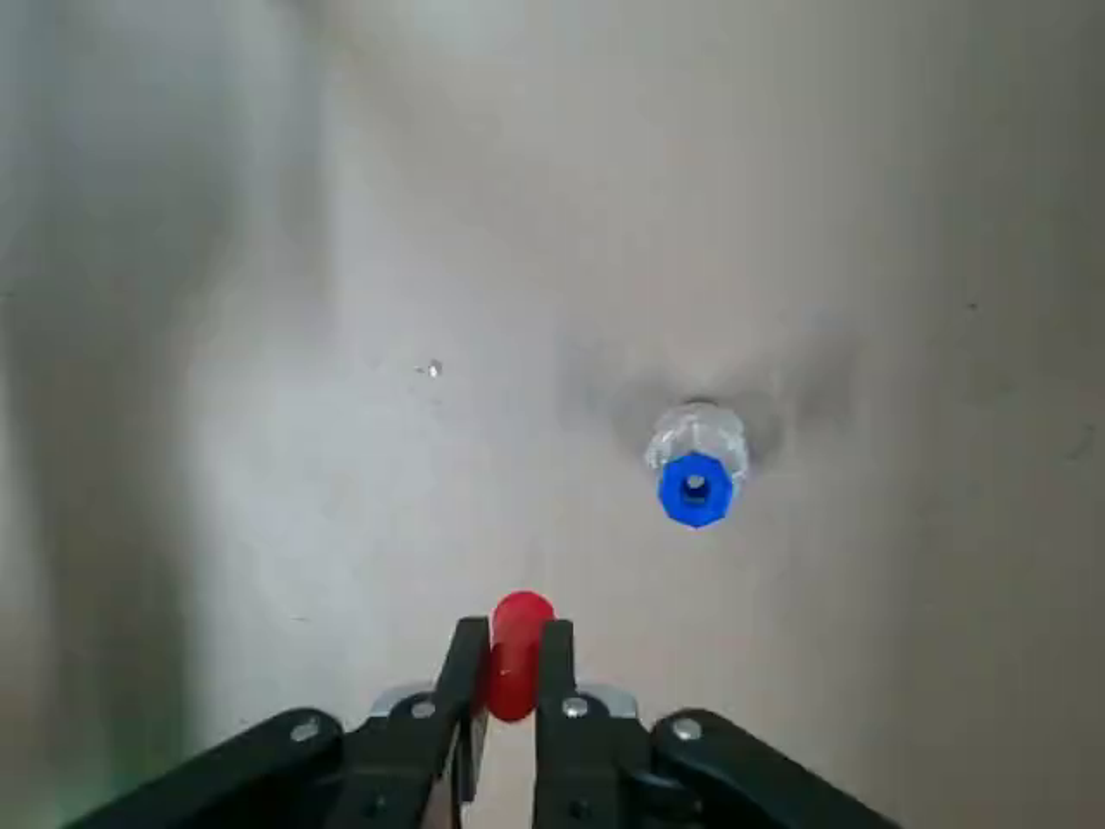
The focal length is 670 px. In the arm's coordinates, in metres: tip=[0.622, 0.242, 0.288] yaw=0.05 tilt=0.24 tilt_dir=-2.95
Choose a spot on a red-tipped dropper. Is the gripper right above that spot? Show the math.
Red-tipped dropper: pixel (518, 664)
Where the gripper would land: (518, 651)
Offset right in the picture ≈ 0.004 m
Offset up in the picture ≈ 0.005 m
Picture right, in the arm's axes = (cos(yaw), sin(yaw)) = (cos(0.05), sin(0.05)) = (0.999, 0.050)
Picture up, in the arm's axes = (-sin(yaw), cos(yaw)) = (-0.050, 0.999)
Move = offset right × picture right + offset up × picture up = 0.004 × (0.999, 0.050) + 0.005 × (-0.050, 0.999) = (0.004, 0.005) m
Goal = tip + move = (0.622, 0.242) + (0.004, 0.005) = (0.626, 0.247) m
Distance to move = √(0.004² + 0.005²) = 0.006 m
Lined up (within 0.02 m)? 0.006 < 0.02, so yes
